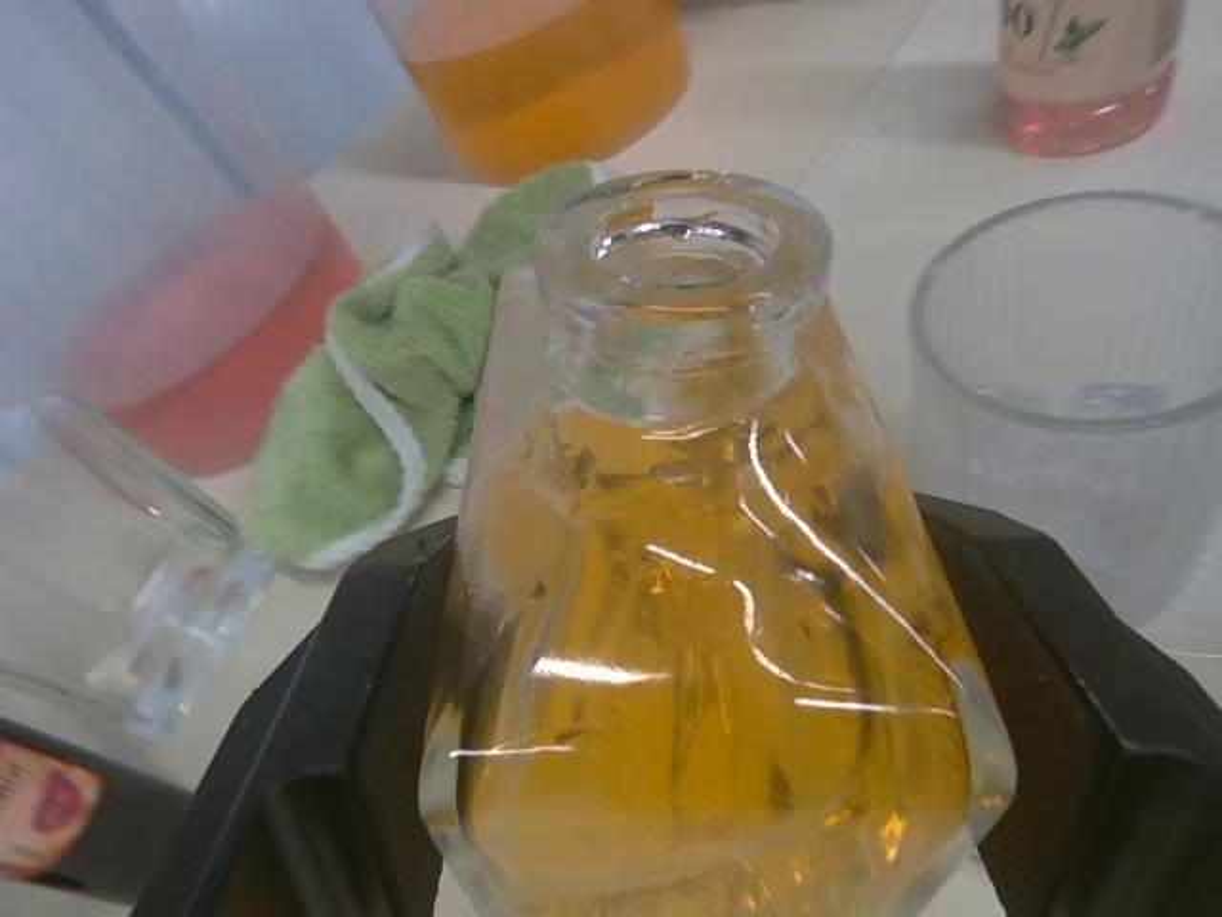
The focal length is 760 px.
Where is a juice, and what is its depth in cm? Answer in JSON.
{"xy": [531, 85], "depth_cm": 38.3}
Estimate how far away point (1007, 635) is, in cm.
6.8
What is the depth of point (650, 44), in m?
0.40
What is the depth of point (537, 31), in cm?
36.4
